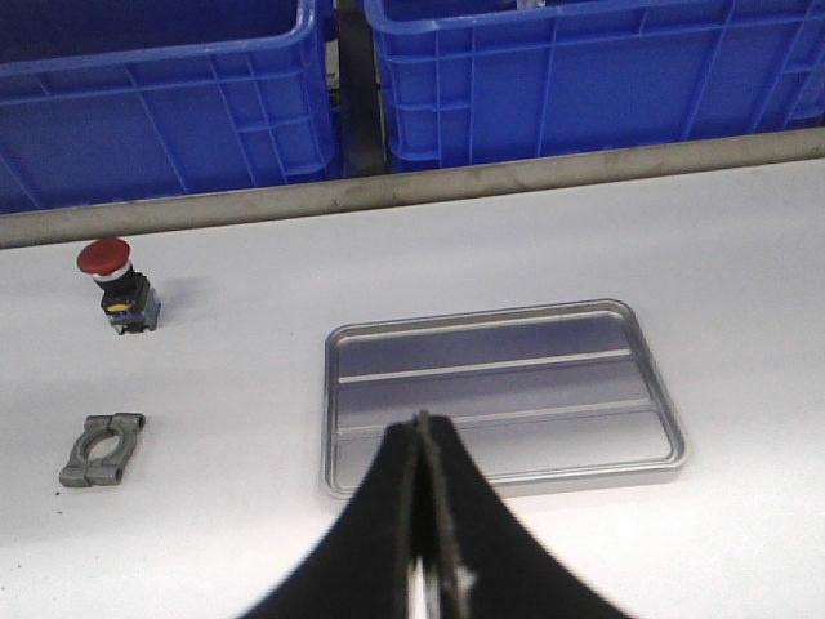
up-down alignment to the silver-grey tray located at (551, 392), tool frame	Down 14.7 centimetres
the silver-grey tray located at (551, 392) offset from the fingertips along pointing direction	29.2 centimetres
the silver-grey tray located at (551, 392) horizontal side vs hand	Right
